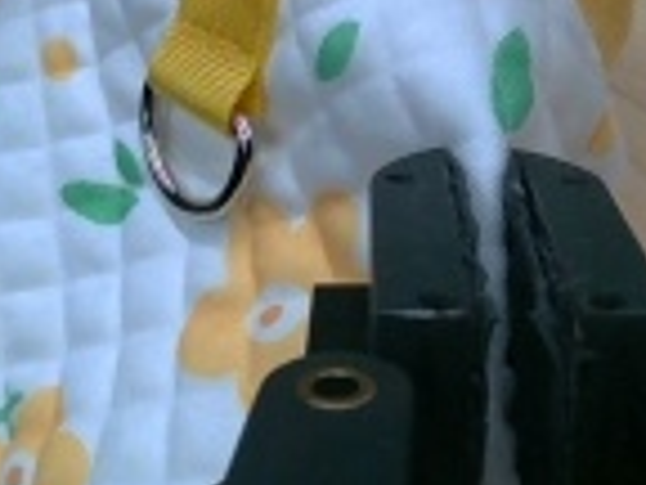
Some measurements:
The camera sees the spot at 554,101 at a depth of 12.0 cm.
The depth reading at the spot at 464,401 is 7.5 cm.
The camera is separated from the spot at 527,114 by 10.8 cm.
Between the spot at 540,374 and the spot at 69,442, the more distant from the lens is the spot at 69,442.
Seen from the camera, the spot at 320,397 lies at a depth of 6.8 cm.
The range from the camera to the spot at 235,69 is 12.7 cm.
